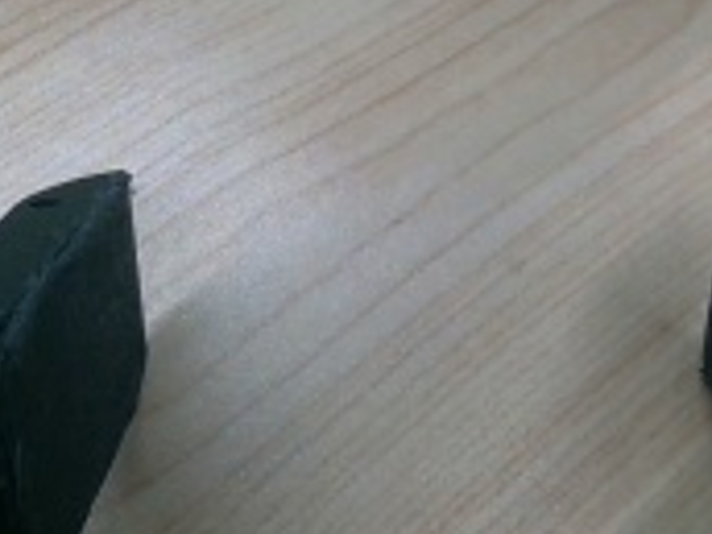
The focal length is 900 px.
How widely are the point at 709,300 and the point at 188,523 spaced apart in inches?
2.44

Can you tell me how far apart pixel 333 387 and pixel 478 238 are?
26 mm

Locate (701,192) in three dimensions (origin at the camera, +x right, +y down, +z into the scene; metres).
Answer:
(0.044, -0.010, 0.115)

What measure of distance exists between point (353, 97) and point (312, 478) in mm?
51

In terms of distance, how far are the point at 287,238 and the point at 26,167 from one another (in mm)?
35

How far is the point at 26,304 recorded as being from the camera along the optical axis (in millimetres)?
70

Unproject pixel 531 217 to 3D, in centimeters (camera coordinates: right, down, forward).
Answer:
(2.2, -0.6, 11.3)

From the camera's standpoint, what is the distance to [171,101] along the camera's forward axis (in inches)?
4.70

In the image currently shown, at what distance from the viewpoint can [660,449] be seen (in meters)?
0.101

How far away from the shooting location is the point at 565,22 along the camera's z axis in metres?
0.126

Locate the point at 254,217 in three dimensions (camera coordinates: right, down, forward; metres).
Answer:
(-0.013, -0.006, 0.112)

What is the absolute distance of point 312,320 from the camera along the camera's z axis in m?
0.107

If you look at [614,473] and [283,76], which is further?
[283,76]

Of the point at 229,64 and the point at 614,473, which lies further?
the point at 229,64

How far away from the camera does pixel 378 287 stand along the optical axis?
10.9 centimetres

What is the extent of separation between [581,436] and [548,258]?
2.2 centimetres

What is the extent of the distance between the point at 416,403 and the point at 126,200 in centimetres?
3.9

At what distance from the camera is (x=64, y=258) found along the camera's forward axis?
0.253 feet

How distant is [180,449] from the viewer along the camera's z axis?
0.330ft

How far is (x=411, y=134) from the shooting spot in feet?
0.387
